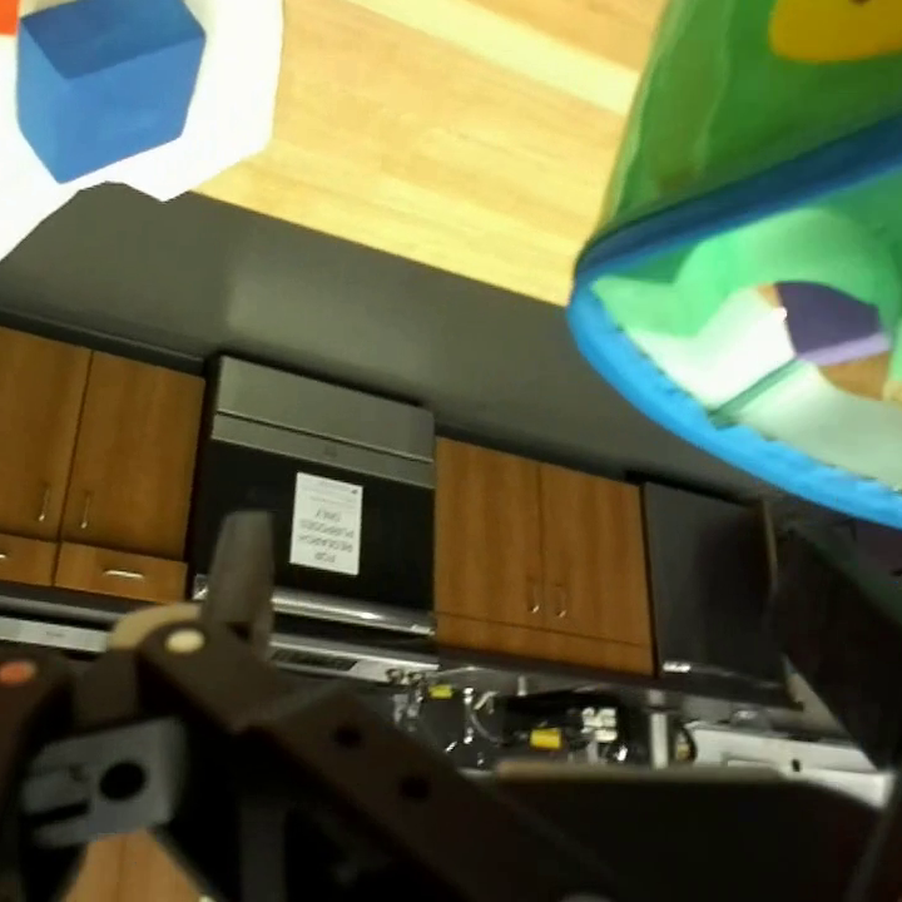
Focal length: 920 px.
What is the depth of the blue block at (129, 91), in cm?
42.6
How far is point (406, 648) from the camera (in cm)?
256.5
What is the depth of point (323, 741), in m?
0.088
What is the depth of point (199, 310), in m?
2.537
